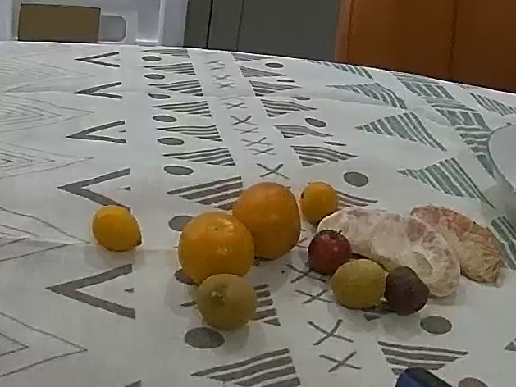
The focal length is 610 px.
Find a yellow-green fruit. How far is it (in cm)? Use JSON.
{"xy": [227, 300], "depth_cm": 28.0}
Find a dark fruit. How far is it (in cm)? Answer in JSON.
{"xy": [408, 292], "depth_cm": 30.5}
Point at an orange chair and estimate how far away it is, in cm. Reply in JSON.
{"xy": [457, 9], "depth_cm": 88.4}
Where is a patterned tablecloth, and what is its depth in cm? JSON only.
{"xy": [6, 189], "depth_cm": 36.0}
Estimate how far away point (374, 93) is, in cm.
56.4
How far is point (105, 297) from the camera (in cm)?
30.0
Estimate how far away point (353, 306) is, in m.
0.31
